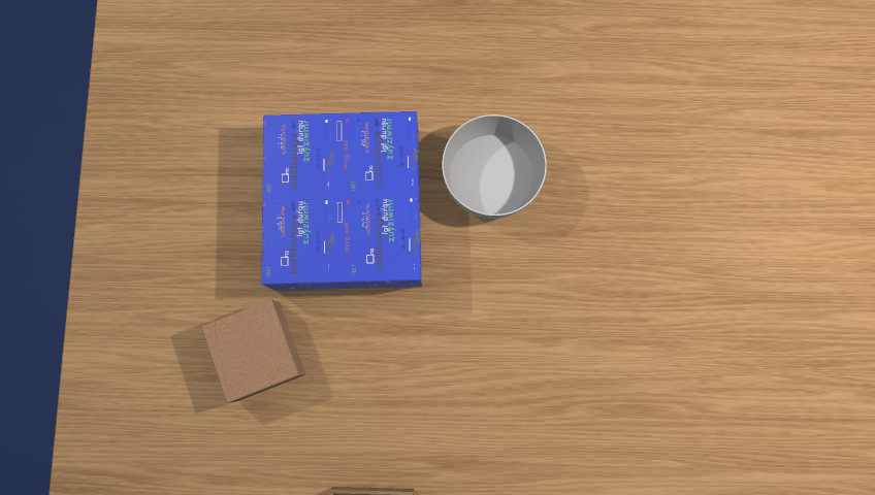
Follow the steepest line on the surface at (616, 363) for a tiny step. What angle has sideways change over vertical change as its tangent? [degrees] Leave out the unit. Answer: 90
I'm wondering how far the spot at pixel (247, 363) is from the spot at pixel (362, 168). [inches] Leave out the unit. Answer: 10.0
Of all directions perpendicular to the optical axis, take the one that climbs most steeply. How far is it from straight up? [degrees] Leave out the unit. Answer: 81
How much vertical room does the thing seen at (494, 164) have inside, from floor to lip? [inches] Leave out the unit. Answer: 1.9
